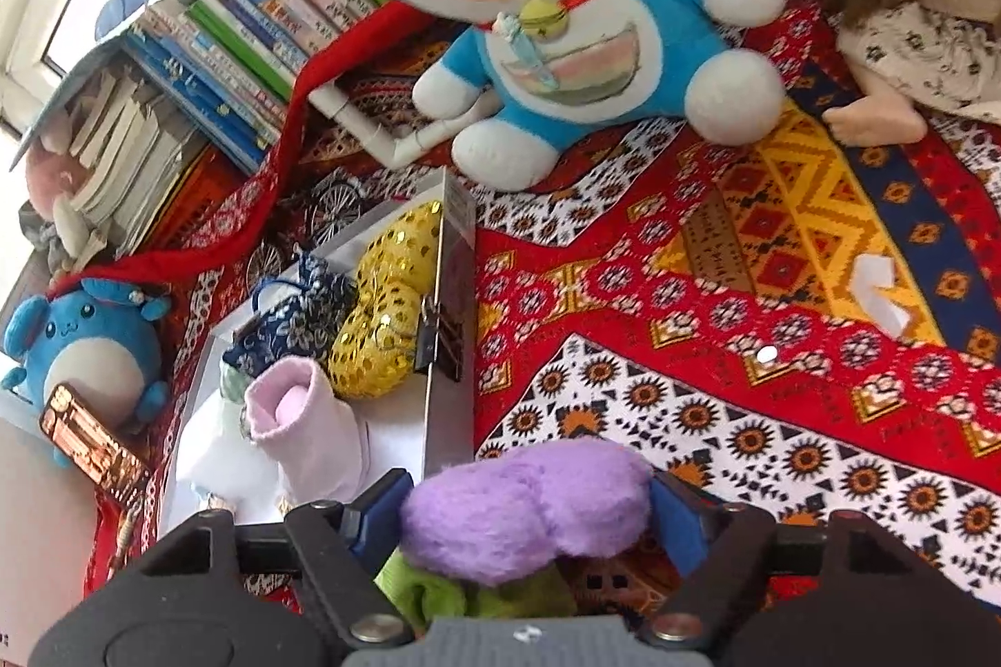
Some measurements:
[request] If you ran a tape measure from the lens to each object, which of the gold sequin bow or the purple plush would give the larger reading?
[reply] the gold sequin bow
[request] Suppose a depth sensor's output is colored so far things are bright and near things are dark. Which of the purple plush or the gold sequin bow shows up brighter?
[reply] the gold sequin bow
